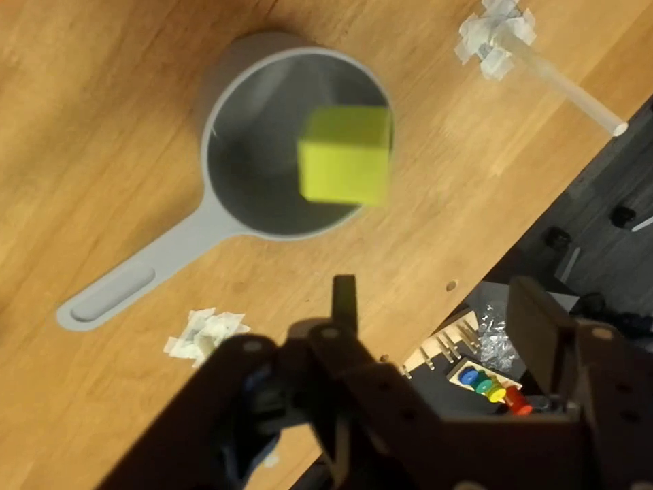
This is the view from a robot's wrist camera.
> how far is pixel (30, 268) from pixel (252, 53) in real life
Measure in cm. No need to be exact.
roughly 16cm
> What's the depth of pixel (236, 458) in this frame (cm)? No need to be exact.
roughly 10cm
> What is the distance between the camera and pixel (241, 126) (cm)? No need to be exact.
roughly 25cm
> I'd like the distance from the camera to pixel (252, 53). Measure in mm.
roughly 201mm
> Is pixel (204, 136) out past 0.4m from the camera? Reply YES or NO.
NO
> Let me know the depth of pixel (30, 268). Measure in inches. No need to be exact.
roughly 10in
